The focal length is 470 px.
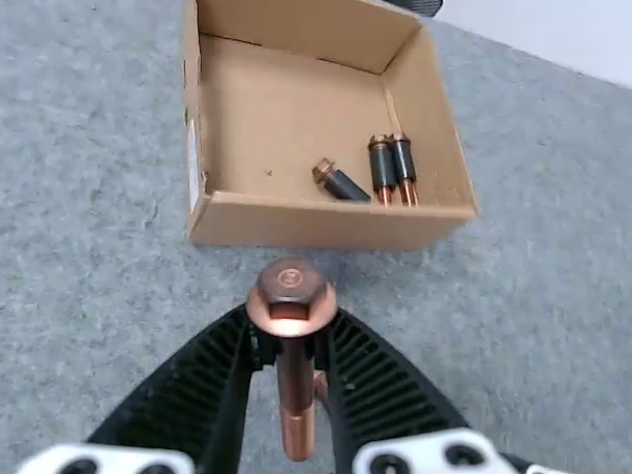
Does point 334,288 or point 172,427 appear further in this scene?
point 334,288

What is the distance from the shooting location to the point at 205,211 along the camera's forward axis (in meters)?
0.26

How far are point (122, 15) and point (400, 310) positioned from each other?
314 mm

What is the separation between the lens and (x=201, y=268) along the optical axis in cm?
30.1

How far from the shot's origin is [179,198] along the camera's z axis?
316 mm

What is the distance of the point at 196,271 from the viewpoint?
29.9 centimetres

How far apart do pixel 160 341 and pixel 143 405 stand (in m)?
0.20

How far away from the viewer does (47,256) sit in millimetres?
272

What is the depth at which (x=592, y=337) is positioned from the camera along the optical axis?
40.0 cm

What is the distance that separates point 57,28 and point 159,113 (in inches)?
3.92

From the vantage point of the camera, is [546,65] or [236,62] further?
[546,65]

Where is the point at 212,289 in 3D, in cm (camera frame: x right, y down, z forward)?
(-6.6, 3.3, 29.9)

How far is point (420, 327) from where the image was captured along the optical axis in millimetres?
343

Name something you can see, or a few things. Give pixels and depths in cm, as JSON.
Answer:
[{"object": "copper hex-head bolt", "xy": [292, 299], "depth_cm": 11.3}]

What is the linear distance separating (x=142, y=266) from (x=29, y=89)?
0.15m

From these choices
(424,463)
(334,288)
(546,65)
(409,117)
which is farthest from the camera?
(546,65)

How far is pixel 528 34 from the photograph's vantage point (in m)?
0.75

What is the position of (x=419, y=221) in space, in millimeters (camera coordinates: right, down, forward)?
(68, -10, 310)
